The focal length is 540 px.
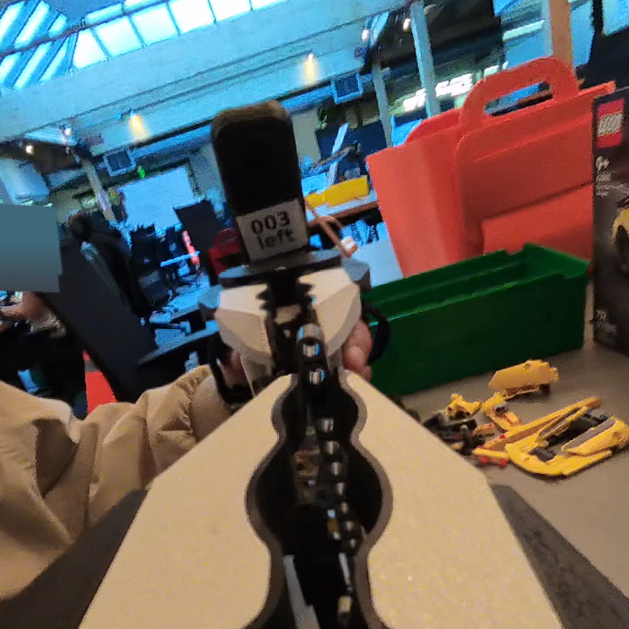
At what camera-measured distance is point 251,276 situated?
0.310 m

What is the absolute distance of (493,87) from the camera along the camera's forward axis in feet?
2.736

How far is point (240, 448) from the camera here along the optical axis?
0.102 meters

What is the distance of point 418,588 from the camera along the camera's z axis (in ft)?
0.226

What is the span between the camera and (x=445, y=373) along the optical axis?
0.669m

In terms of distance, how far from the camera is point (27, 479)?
39.9 cm

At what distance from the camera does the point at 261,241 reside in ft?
1.162
